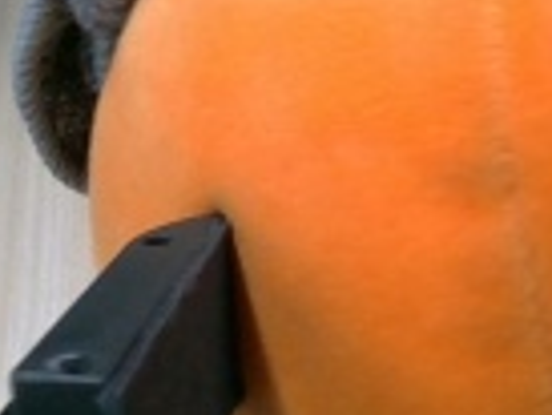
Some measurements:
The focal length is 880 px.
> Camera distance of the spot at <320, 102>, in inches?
3.3 in
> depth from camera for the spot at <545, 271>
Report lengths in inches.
3.1 in
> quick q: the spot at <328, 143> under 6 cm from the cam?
No
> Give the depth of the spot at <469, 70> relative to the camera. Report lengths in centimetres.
8.0 cm
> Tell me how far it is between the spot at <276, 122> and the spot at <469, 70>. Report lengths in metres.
0.020 m
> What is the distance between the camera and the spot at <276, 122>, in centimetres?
8.7 cm
